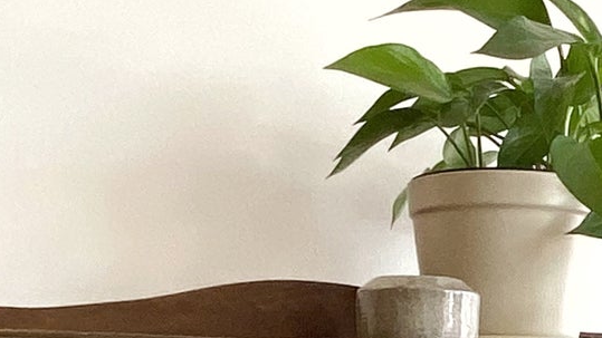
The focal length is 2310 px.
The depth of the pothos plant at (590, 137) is 2.00 m.
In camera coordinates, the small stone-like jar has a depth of 1.90 m.
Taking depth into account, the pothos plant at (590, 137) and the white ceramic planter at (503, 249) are 0.12 m apart.
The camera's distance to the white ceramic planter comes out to 2.02 m.
